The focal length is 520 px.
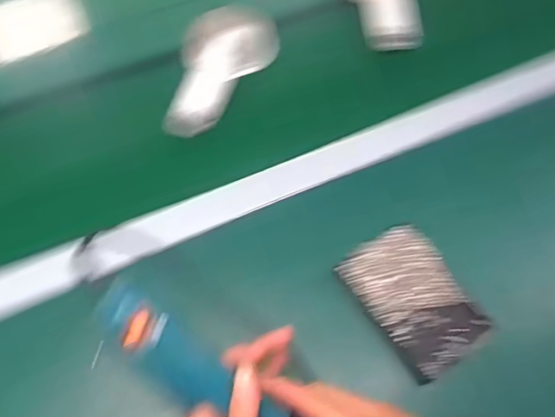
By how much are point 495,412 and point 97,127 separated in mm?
888

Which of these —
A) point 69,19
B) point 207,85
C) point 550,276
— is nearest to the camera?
point 207,85

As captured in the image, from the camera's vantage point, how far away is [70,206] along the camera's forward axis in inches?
38.99

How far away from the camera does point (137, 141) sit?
1.038 metres

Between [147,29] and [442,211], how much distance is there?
0.646 metres

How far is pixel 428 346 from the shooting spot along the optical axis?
1.608 feet

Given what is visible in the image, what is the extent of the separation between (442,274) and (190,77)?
35.0cm

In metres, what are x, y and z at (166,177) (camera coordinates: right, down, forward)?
(-0.229, -0.065, 1.072)

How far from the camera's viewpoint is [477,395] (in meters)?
0.919

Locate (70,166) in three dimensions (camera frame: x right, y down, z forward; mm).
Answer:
(-395, -79, 989)

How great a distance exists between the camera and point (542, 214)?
0.751 meters

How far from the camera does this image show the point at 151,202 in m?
1.068

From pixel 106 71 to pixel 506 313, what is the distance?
0.832 meters

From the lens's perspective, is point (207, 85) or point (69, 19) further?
point (69, 19)

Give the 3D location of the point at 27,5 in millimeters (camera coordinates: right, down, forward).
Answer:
(-445, -360, 921)

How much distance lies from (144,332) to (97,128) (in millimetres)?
746

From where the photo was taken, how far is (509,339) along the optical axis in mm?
858

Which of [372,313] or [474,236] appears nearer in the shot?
[372,313]

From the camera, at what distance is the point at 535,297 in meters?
0.806

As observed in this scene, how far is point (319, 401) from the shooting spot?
376mm

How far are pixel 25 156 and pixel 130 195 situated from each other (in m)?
0.203

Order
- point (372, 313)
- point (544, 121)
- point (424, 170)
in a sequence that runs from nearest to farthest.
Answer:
point (372, 313) → point (544, 121) → point (424, 170)
